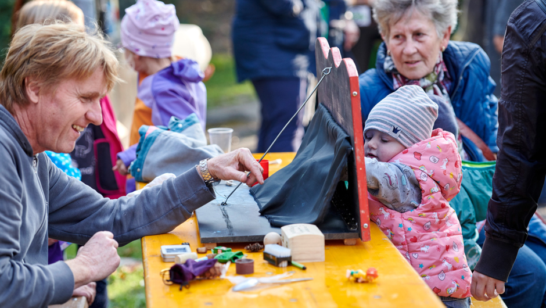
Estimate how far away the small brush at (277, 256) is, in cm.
238.6
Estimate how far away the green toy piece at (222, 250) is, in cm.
245.0
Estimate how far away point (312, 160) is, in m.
2.603
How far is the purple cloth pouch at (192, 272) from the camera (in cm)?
232.0
